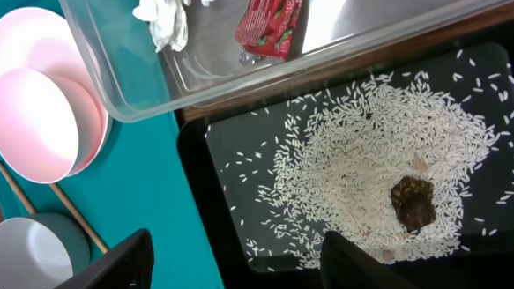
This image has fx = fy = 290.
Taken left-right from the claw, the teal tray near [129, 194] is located 12.5 centimeters to the left.
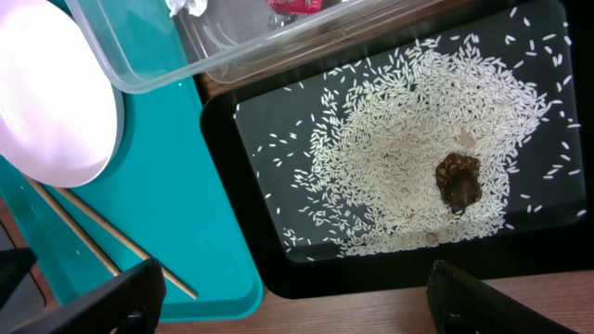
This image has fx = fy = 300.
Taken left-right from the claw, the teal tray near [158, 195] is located 14.6 centimeters to the left.
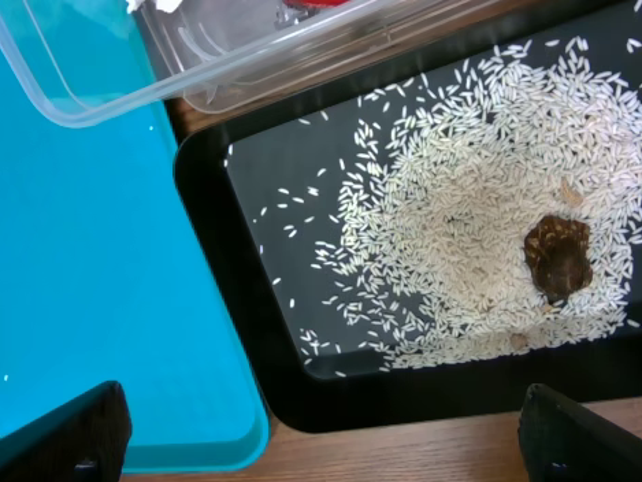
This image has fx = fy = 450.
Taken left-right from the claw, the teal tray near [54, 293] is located 20.4 centimeters to the left.
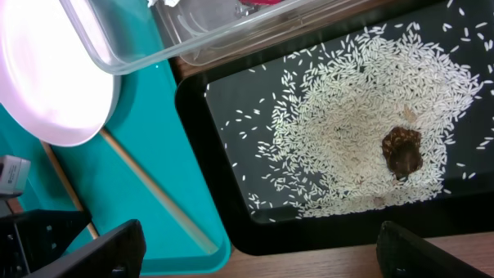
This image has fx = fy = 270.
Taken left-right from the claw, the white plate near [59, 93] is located 23.6 centimeters to the left.
